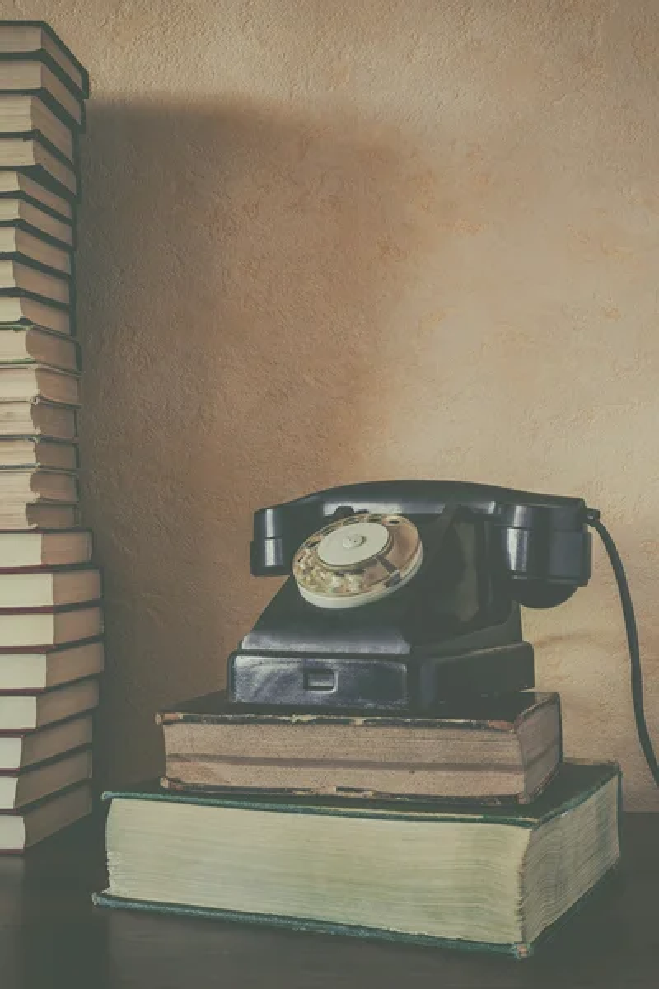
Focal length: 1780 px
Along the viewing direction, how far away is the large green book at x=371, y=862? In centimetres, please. About 105.2 centimetres
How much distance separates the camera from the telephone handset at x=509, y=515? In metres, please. About 1.243 metres
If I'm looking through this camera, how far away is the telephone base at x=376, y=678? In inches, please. About 43.2 inches
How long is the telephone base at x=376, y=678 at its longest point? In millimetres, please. About 190 millimetres
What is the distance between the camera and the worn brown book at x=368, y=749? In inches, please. About 42.8 inches
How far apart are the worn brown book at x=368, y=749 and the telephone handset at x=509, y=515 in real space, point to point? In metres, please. About 0.234 metres
